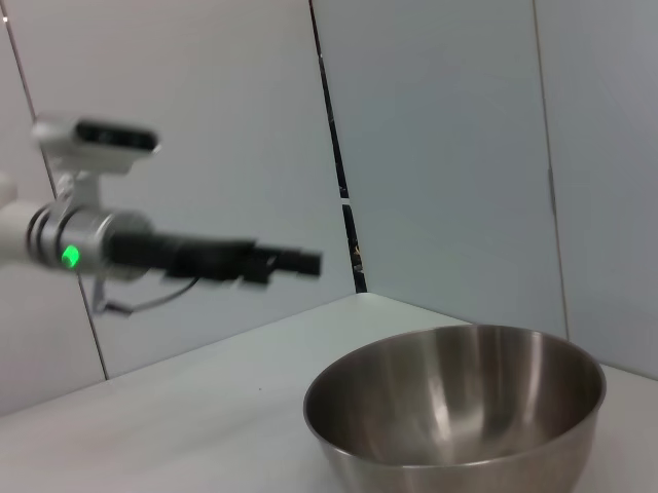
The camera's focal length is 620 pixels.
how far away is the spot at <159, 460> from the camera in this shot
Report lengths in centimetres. approx. 60.7 centimetres
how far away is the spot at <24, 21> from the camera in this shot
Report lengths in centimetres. approx. 73.4 centimetres
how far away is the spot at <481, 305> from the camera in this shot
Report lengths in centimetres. approx. 78.9 centimetres
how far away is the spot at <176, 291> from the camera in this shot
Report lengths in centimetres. approx. 87.1 centimetres
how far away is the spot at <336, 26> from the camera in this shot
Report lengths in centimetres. approx. 87.3 centimetres
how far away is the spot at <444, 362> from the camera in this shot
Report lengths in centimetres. approx. 57.3 centimetres
